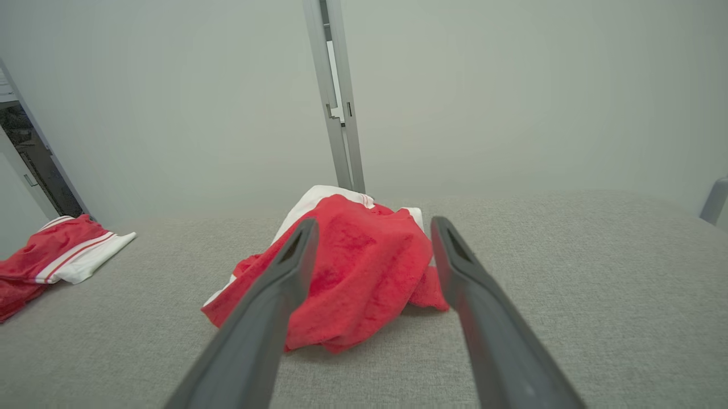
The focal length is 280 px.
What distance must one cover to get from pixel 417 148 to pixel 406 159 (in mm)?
42

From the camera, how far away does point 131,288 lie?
34.5cm

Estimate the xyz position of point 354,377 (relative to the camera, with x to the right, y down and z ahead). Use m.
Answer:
(-0.008, 0.136, 0.216)

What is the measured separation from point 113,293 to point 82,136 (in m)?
0.832

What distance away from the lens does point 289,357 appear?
9.31 inches

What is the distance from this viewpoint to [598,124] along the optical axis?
0.643 metres

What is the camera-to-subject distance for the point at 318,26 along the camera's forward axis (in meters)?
0.640

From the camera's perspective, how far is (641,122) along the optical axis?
24.71 inches

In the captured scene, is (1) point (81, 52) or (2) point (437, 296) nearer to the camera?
(2) point (437, 296)

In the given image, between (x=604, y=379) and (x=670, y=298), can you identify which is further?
(x=670, y=298)

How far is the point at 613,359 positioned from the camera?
0.659 feet

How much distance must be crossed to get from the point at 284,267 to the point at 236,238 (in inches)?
14.79

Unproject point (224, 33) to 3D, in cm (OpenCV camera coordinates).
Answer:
(-33.7, -41.3, 66.9)

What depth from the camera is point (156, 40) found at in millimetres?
693

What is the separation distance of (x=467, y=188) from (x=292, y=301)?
29.34 inches

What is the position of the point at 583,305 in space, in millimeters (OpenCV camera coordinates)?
(197, 92, 245)

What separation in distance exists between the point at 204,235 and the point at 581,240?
0.524 m

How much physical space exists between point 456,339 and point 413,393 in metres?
0.057

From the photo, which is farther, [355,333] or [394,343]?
[394,343]

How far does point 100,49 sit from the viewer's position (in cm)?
71.8

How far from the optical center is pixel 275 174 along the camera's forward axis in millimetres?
821

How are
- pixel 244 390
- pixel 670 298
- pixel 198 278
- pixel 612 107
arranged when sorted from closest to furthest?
pixel 244 390 < pixel 670 298 < pixel 198 278 < pixel 612 107

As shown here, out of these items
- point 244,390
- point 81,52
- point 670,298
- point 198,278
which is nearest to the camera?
point 244,390
